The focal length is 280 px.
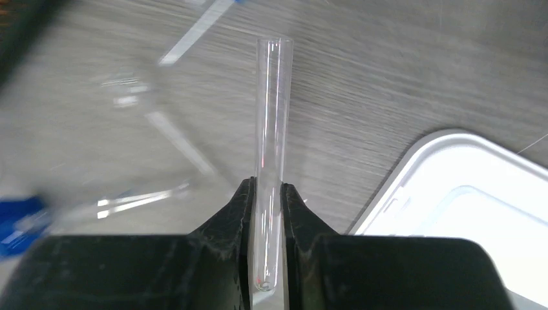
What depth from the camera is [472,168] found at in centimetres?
19.7

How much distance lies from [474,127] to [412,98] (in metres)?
0.050

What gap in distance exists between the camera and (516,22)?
6.65 inches

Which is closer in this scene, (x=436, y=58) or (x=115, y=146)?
(x=436, y=58)

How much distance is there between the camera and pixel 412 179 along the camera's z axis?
0.673 feet

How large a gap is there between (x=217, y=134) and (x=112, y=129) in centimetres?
8.9

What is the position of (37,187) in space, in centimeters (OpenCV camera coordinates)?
(-22.3, 3.0, 25.8)

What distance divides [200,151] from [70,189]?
13.6 cm

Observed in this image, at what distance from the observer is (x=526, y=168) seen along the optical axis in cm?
19.3

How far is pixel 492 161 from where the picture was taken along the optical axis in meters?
0.193

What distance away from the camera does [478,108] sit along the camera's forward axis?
19.0 cm

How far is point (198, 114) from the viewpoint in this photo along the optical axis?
0.214 m

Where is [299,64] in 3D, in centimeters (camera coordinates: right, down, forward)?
(1.6, -6.3, 19.2)

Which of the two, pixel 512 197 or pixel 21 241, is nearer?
pixel 512 197

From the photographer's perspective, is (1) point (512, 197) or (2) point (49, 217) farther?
(2) point (49, 217)

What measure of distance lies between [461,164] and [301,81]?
12.8cm

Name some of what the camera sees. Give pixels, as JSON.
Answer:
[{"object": "uncapped clear tube", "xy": [273, 110]}]

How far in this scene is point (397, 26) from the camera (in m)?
0.177
